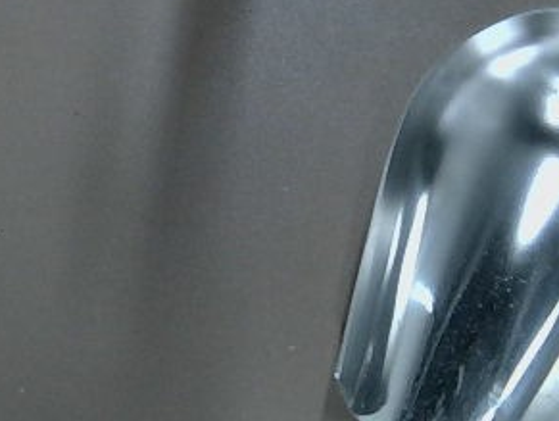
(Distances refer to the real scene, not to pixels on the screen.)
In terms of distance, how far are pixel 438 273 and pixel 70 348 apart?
12.6 centimetres

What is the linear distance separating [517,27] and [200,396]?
156 millimetres

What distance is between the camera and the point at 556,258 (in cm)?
28.6

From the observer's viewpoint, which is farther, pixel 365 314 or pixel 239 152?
pixel 239 152

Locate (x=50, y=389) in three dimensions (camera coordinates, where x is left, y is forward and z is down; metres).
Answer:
(0.078, 0.297, 0.061)

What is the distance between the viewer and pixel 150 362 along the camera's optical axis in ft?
0.981

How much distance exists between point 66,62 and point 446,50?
13.4cm

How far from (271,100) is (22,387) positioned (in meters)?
0.131

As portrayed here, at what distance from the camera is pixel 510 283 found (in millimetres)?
285

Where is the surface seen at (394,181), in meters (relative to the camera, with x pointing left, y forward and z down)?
(-0.036, 0.280, -0.009)

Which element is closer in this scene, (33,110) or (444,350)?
(444,350)

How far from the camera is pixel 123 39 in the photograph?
1.027 ft

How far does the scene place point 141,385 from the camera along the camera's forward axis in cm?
29.8

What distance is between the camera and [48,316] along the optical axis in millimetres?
300

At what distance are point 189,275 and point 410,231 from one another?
0.077 metres

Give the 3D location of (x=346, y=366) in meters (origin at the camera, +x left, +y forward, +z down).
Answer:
(-0.021, 0.284, 0.050)

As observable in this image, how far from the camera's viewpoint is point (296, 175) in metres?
0.309

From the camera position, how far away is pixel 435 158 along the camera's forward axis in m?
0.283

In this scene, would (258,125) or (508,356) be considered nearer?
(508,356)

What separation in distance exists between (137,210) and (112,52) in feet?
0.187

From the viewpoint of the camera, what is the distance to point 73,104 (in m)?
0.309
